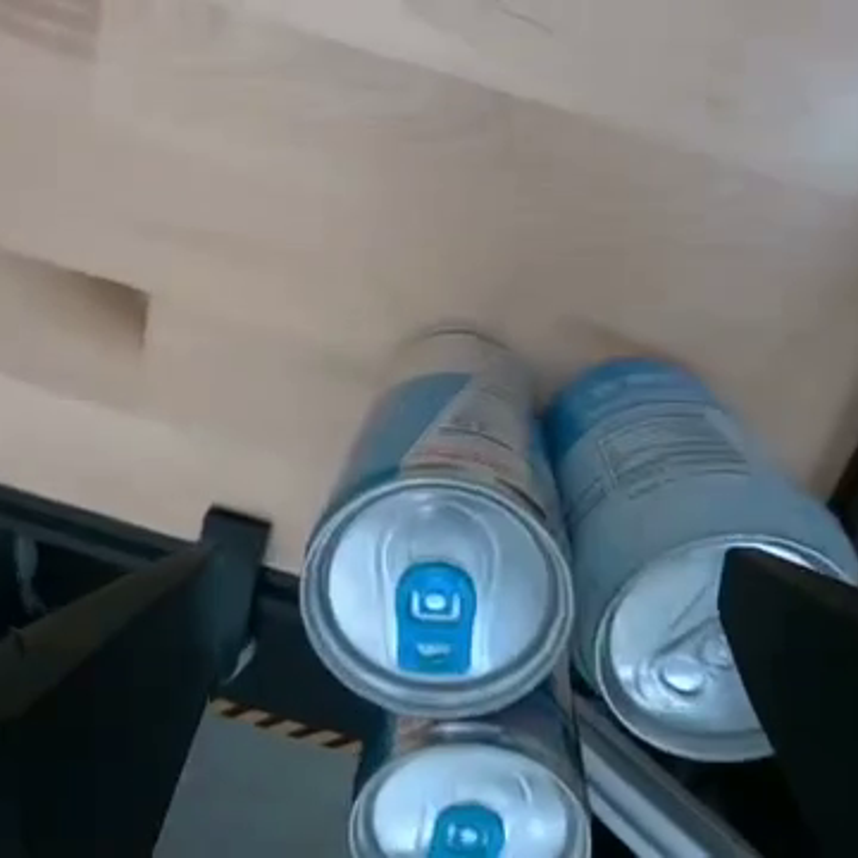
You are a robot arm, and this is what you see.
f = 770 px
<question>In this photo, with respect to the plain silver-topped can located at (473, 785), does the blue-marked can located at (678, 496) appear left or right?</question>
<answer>Right</answer>
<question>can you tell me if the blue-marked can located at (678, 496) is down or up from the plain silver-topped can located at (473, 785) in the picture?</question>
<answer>Up</answer>
